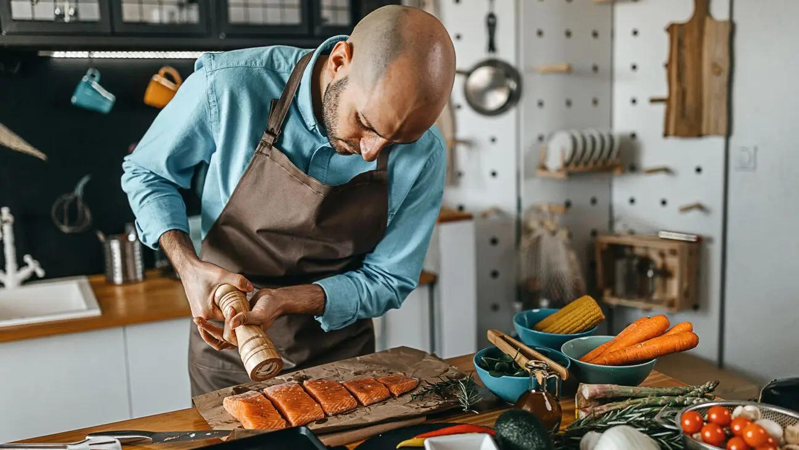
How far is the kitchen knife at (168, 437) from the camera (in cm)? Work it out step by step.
Edge pixels: (88, 435), (228, 435)
Actual size across the view ≈ 23.5 cm
Size in pixels = 228 - 88 = 140 px
Focal length ≈ 670 px
Depth = focal length * actual size / size in pixels = 670 * 23.5 / 140 = 112.5 cm
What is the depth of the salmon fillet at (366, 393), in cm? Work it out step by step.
Edge pixels: (345, 388), (388, 388)
Actual size across the view ≈ 8.0 cm
Size in pixels = 388 - 345 = 43 px
Depth = focal length * actual size / size in pixels = 670 * 8.0 / 43 = 124.7 cm
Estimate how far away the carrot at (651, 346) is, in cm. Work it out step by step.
Edge pixels: (591, 363), (697, 335)
Actual size across the view ≈ 21.0 cm
Size in pixels = sqrt((697 - 591)^2 + (363 - 335)^2) = 110 px
Depth = focal length * actual size / size in pixels = 670 * 21.0 / 110 = 127.9 cm
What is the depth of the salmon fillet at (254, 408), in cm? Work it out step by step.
Edge pixels: (223, 400), (287, 426)
Actual size across the view ≈ 12.2 cm
Size in pixels = sqrt((287 - 223)^2 + (426 - 400)^2) = 69 px
Depth = focal length * actual size / size in pixels = 670 * 12.2 / 69 = 118.5 cm
